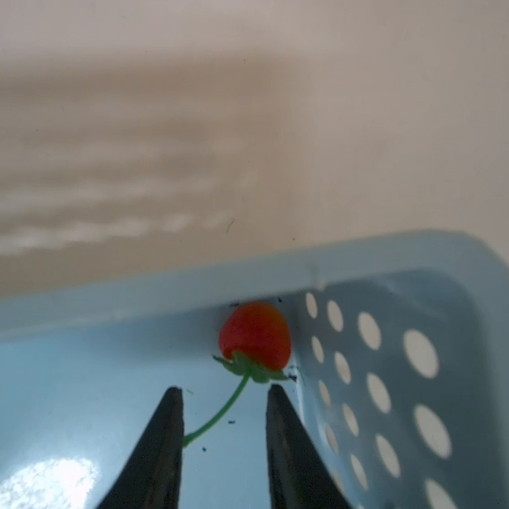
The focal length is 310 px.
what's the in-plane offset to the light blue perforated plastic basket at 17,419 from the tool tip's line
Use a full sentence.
The end effector points straight at the light blue perforated plastic basket at 17,419 after shifting 7.7 cm left and 2.6 cm down.
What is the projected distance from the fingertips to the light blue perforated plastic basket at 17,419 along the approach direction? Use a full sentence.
The approach depth from the fingertips to the light blue perforated plastic basket at 17,419 is about 1.3 cm.
